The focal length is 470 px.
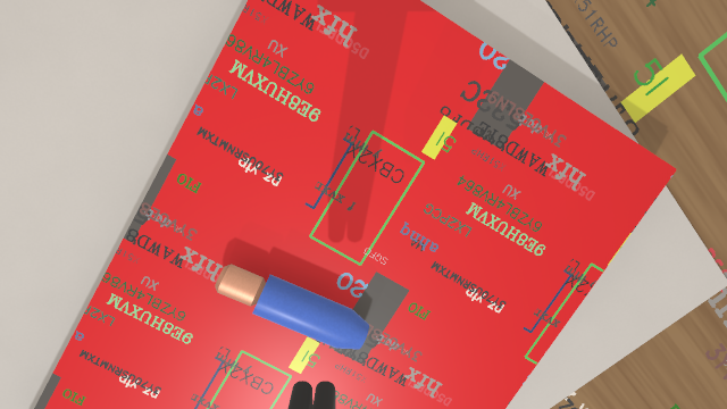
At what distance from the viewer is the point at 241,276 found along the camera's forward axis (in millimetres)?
146

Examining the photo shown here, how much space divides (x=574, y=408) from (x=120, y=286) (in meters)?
0.175

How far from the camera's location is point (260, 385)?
0.164m

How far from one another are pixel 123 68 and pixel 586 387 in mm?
205

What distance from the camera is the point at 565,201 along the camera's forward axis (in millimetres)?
155

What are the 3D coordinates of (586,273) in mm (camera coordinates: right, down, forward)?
(76, 23, 160)

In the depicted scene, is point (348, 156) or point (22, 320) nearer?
point (348, 156)

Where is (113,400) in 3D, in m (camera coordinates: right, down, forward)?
(-0.086, 0.068, 0.163)

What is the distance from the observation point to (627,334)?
18.0 cm

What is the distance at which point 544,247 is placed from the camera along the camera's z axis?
0.518 ft

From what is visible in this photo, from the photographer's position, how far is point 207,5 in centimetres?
15.2

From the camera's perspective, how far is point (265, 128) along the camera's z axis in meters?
0.147

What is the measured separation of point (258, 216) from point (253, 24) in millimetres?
59

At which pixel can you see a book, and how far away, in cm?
(362, 217), 15.4 cm

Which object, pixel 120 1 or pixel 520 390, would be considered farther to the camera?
pixel 520 390

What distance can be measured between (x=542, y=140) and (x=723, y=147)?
0.073m

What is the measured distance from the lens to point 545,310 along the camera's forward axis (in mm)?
162

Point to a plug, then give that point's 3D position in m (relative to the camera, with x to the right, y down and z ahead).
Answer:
(294, 308), at (-0.021, 0.032, 0.145)
